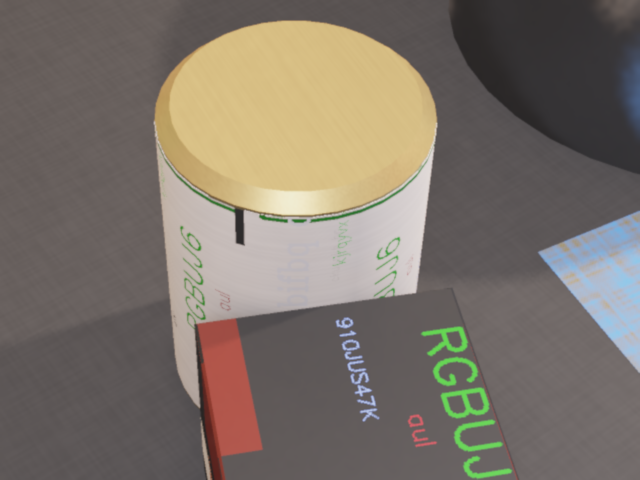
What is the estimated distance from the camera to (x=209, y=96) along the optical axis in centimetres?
35.0

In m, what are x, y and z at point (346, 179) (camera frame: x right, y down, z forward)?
(0.007, -0.015, 0.331)

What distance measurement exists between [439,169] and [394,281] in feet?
0.433

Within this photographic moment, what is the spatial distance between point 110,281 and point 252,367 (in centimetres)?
12.4

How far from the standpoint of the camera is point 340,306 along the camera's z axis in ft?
1.161

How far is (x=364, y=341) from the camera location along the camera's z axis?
34.6 centimetres

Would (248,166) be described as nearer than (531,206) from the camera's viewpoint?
Yes

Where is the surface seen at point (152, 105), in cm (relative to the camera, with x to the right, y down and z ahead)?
(-6.4, -5.1, 50.9)

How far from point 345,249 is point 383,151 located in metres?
0.027

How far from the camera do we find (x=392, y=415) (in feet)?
1.086

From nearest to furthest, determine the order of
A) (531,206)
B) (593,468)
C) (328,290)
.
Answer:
(328,290)
(593,468)
(531,206)

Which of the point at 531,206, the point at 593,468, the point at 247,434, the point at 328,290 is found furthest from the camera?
the point at 531,206

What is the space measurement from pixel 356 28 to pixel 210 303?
21.0 cm

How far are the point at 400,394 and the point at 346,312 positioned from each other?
29 mm

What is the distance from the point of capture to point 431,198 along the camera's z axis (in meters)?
0.480

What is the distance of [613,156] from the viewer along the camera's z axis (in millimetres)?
490

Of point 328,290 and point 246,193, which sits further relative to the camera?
point 328,290

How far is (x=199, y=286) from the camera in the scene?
36.3 centimetres

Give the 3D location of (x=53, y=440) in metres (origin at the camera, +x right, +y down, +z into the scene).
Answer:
(-0.081, 0.061, 0.407)

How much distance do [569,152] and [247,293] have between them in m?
0.189

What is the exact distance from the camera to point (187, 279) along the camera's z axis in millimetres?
367

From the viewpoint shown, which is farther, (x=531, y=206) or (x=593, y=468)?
(x=531, y=206)

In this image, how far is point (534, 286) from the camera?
17.86 inches
